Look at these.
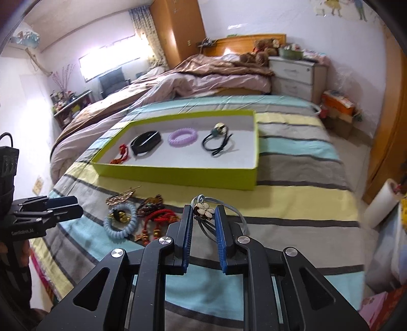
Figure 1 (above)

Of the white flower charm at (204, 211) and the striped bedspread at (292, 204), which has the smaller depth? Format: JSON {"estimate": "white flower charm"}
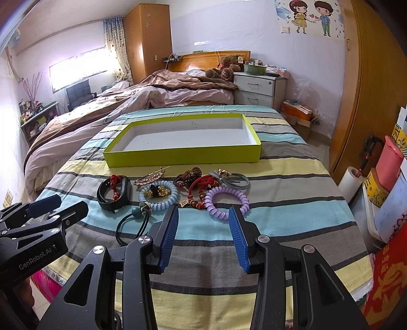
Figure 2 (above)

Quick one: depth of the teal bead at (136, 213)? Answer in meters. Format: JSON {"estimate_m": 0.173}
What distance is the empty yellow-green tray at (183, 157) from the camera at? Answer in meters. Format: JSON {"estimate_m": 0.245}
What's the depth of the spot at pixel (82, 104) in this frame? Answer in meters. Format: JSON {"estimate_m": 1.780}
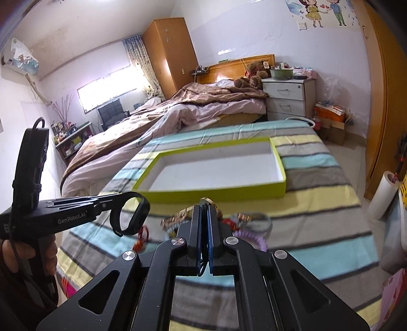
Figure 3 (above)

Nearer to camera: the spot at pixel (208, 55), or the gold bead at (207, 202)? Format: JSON {"estimate": "gold bead at (207, 202)"}
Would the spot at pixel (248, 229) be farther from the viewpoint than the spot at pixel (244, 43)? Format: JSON {"estimate": false}
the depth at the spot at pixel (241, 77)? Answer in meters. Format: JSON {"estimate_m": 1.376}
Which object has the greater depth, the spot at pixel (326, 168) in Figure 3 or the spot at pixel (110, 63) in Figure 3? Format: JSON {"estimate": "spot at pixel (110, 63) in Figure 3"}
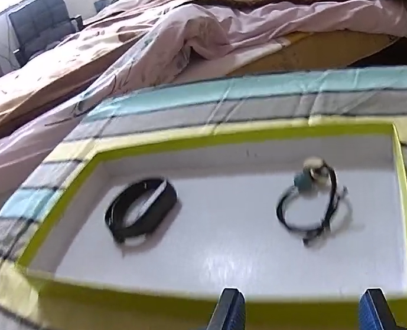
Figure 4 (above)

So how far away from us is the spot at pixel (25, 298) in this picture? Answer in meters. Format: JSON {"estimate_m": 0.271}
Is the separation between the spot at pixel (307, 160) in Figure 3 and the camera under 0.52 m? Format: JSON {"estimate": true}
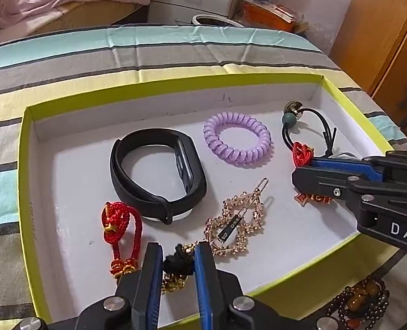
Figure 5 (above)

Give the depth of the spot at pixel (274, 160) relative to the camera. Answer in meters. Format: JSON {"estimate_m": 0.205}
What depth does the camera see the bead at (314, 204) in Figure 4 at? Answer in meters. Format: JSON {"estimate_m": 0.242}
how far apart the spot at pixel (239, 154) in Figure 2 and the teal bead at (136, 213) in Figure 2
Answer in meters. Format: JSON {"estimate_m": 0.171}
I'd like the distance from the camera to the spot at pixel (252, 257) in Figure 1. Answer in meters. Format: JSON {"estimate_m": 0.062}
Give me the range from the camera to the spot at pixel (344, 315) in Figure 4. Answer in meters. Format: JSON {"estimate_m": 0.154}
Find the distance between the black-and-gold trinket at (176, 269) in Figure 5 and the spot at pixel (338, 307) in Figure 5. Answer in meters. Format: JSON {"estimate_m": 0.104}
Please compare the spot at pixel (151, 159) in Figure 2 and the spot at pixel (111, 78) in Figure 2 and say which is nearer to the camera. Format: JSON {"estimate": "spot at pixel (151, 159) in Figure 2"}
